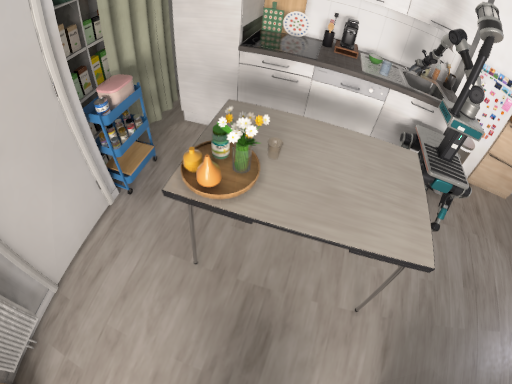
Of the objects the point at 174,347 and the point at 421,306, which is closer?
the point at 174,347

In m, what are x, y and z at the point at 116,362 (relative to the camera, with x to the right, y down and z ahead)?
(-0.824, 1.007, 1.152)

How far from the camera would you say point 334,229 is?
0.978m

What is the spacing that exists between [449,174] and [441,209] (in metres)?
0.402

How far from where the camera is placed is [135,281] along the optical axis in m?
1.502

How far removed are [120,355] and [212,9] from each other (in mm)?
2425

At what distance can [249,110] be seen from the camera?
144.6 centimetres

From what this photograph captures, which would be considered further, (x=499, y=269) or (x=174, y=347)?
(x=499, y=269)

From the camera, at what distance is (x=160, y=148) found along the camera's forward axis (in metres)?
2.297

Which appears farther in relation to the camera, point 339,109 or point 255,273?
point 339,109

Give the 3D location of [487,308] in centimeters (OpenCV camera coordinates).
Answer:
(197.3, 99.3, 143.2)

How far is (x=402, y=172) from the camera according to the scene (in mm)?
1227

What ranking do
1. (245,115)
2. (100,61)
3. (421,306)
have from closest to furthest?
(245,115) → (421,306) → (100,61)

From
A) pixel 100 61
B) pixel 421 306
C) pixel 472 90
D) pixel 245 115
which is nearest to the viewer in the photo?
pixel 245 115

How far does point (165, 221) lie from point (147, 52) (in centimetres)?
147.5

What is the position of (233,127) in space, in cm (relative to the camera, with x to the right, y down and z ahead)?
(-8.5, -24.4, 96.3)

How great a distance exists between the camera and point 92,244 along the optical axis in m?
1.623

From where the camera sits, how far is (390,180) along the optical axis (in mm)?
1179

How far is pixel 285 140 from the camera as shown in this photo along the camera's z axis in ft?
4.249

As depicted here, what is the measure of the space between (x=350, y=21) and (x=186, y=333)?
2.463 metres

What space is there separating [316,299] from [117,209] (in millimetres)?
1596

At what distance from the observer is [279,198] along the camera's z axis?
3.465 feet

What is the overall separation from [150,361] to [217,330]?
452mm
